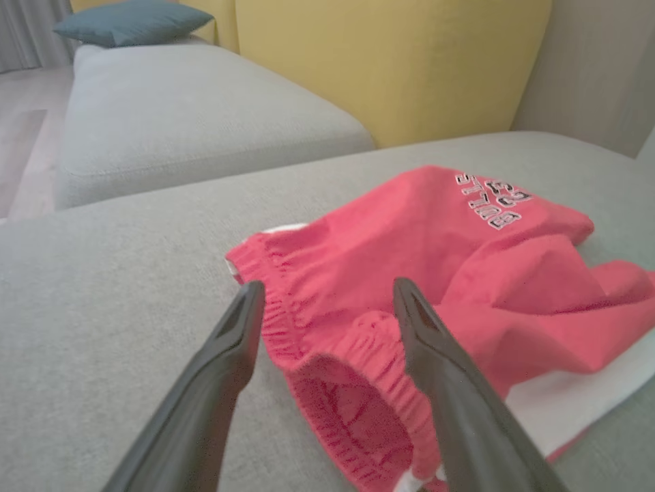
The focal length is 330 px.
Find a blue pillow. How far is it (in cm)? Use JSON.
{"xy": [134, 22], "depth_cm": 122.6}
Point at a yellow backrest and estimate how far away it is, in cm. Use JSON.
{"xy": [419, 63], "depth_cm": 57.6}
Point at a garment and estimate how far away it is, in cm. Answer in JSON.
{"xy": [479, 240], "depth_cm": 23.5}
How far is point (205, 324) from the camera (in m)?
0.204
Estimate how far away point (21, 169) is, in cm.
117.6
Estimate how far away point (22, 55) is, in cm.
247.6
